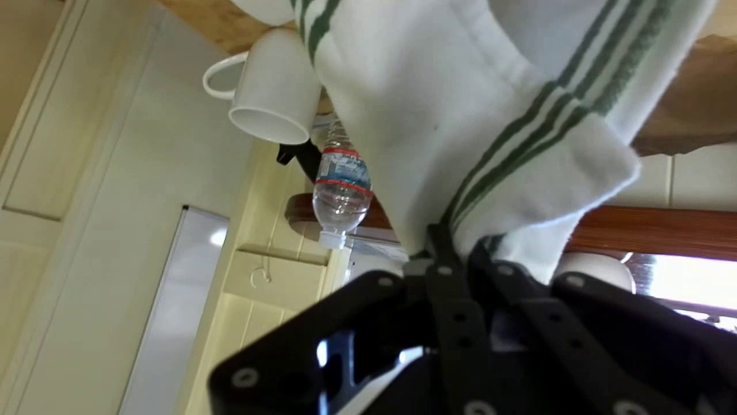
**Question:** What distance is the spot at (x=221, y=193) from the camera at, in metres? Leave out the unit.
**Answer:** 1.75

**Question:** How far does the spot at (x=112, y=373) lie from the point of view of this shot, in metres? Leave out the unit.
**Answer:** 1.43

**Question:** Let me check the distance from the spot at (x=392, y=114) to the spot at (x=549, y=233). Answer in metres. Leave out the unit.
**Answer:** 0.07

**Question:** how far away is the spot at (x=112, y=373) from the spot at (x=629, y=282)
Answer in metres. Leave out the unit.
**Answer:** 1.59

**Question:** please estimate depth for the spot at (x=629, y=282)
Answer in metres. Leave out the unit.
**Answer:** 0.42

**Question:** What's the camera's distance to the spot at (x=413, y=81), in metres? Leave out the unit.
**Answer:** 0.15

